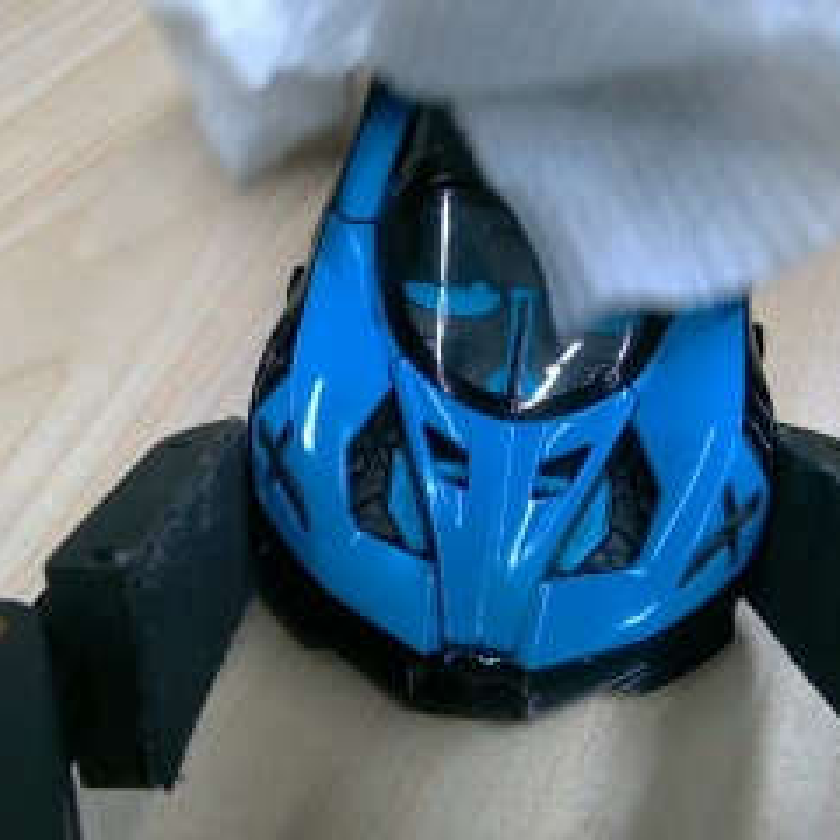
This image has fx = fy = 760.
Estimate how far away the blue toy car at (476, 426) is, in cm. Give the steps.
Actual size ≈ 5.9 cm
Edge pixels: (271, 340), (755, 544)
Size in the image = √((755 - 271)² + (544 - 340)²) = 525 px
Distance = focal length · actual size / size in the image = 760 · 5.9 / 525 = 8.5 cm
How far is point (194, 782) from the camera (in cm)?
9.6
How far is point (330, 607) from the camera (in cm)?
8.3
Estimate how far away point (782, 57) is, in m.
0.08
